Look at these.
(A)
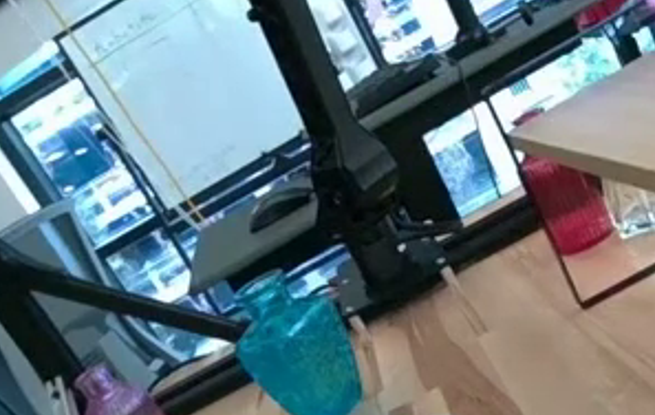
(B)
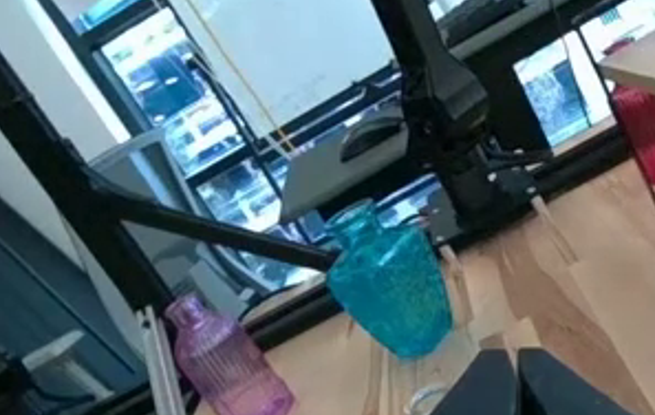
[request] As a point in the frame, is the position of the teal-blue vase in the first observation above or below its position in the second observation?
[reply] below
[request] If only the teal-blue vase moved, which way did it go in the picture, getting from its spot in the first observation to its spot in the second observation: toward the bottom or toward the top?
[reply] toward the top
